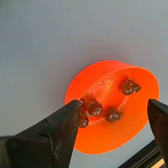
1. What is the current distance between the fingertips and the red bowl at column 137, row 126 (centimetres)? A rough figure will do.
about 11 cm
